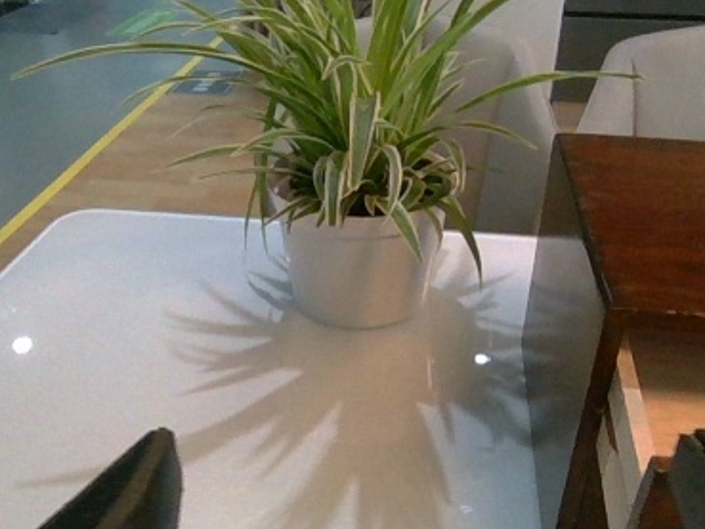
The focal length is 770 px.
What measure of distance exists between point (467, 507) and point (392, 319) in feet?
0.77

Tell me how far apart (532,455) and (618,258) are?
0.22m

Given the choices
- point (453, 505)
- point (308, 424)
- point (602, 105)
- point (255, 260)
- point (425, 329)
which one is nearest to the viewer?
point (453, 505)

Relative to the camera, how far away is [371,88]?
67.2 centimetres

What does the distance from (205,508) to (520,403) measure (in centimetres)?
27.7

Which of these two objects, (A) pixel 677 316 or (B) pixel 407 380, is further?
(B) pixel 407 380

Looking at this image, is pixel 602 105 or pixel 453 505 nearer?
pixel 453 505

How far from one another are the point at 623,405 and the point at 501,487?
0.701 ft

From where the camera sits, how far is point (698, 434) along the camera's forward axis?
97mm

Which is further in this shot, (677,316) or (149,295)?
(149,295)

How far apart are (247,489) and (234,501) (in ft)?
0.05

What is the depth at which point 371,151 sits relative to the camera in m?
0.62

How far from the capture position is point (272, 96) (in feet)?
2.16

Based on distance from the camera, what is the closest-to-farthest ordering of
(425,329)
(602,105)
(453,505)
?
1. (453,505)
2. (425,329)
3. (602,105)

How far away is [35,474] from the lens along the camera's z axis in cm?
56.6

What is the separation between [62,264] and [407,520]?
0.51 m

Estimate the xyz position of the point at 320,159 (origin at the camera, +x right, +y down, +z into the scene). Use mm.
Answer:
(-26, -86, 630)

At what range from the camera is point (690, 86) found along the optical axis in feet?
3.81

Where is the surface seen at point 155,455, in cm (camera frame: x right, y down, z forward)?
(-2.4, 2.3, 9.0)

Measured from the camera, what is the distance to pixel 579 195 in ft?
1.65

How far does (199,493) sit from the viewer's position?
0.55 metres

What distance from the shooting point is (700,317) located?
1.244ft

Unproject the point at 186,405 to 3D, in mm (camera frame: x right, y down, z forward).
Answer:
(-140, 120, 639)
